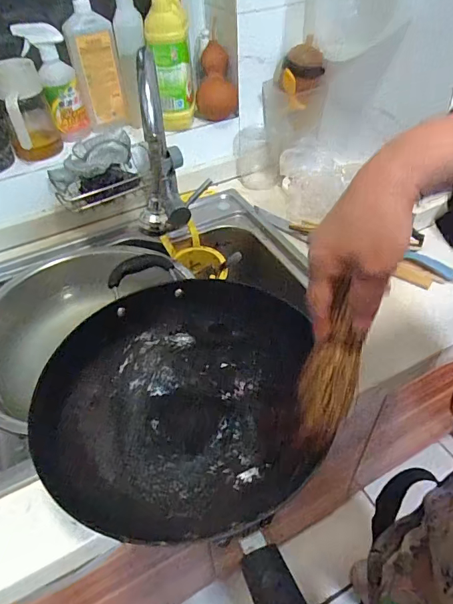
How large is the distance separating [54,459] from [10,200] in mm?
522

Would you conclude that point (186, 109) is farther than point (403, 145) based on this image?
Yes

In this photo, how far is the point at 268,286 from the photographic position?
846 mm

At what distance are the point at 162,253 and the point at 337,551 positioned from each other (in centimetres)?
92.8

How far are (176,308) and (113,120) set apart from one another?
483mm

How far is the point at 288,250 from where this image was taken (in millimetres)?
783

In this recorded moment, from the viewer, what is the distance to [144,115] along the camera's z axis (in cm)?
55.2

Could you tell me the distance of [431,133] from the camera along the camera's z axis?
0.945ft

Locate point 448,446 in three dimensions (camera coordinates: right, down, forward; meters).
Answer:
(0.651, 0.422, 1.280)

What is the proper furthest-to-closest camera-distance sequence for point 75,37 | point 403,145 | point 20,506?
point 75,37 → point 20,506 → point 403,145

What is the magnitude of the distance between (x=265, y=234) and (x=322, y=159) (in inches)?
7.96

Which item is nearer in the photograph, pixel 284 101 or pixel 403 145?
pixel 403 145

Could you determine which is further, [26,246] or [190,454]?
[26,246]

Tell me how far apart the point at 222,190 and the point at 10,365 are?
55.9 cm

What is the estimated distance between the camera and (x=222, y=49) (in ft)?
2.757

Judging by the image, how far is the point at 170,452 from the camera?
0.519 meters

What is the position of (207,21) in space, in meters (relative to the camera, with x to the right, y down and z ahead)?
(-0.039, -0.571, 0.822)

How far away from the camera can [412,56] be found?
73.4cm

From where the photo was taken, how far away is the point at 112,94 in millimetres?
814

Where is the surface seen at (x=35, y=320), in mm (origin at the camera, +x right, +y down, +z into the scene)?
(-329, 31, 721)

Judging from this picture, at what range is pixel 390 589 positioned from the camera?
0.283m

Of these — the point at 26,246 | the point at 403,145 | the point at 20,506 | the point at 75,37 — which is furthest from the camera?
the point at 26,246

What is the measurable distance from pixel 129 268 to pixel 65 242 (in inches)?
11.04
